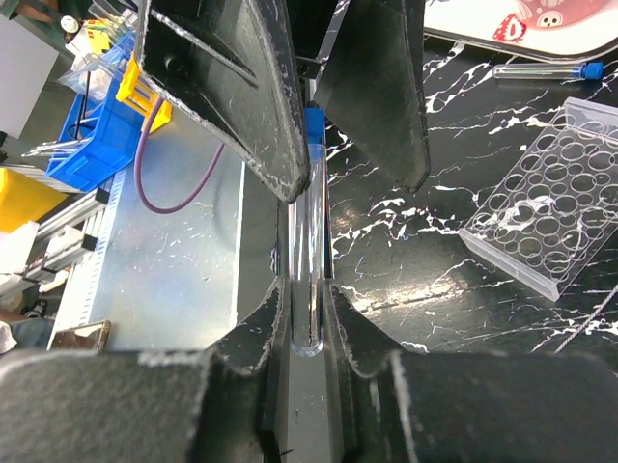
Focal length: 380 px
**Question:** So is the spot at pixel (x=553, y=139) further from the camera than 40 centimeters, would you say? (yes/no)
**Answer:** no

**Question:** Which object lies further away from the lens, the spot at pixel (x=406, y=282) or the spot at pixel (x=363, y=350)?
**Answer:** Looks like the spot at pixel (x=406, y=282).

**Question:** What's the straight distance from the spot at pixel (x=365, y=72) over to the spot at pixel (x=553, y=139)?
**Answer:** About 23.3 centimeters, straight-line.

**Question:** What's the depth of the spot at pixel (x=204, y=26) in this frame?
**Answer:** Around 12.9 centimeters.

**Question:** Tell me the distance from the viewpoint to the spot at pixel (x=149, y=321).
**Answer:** Approximately 52.3 centimeters.

